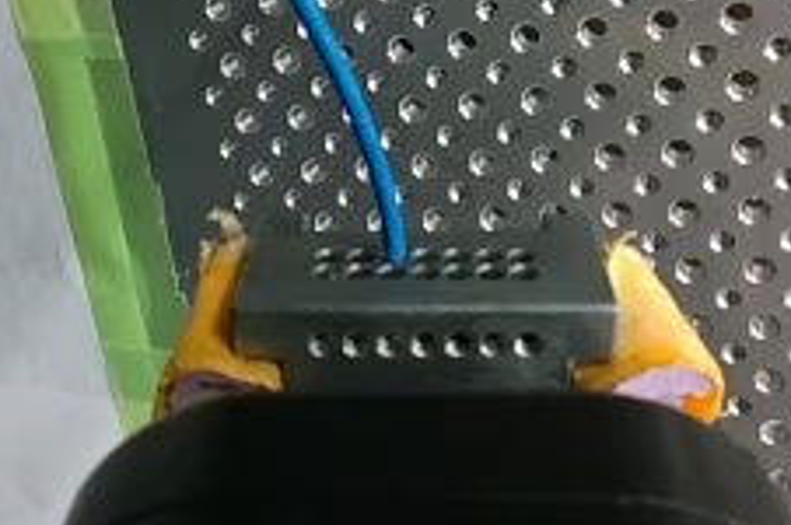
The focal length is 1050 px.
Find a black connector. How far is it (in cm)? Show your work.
Position in the image: (425, 299)
Endpoints: (236, 302), (614, 302)
Apparent size = 614 - 236 = 378 px
Actual size ~ 4.1 cm
Distance = focal length * actual size / apparent size = 1050 * 4.1 / 378 = 11.4 cm
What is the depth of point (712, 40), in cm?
29.9
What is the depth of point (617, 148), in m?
0.324
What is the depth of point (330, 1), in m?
0.333
